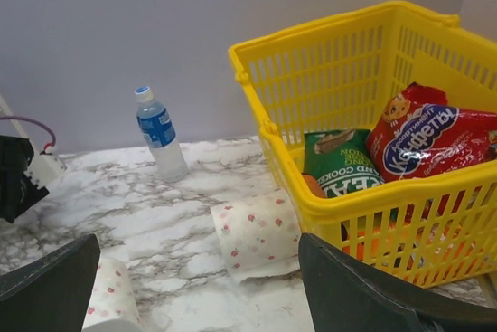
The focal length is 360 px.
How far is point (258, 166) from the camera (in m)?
0.752
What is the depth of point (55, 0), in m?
0.717
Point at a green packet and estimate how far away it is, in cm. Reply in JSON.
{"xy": [337, 158], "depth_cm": 59.0}
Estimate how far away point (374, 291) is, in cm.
8.3
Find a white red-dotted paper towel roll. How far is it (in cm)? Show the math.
Pixel: (257, 228)
Edges: (249, 198), (269, 275)
Size in pixels = sqrt((269 - 249)**2 + (275 - 198)**2) = 80 px
Physical size ~ 11.4 cm
Depth = focal length * physical size / size in pixels = 360 * 11.4 / 80 = 51.3 cm
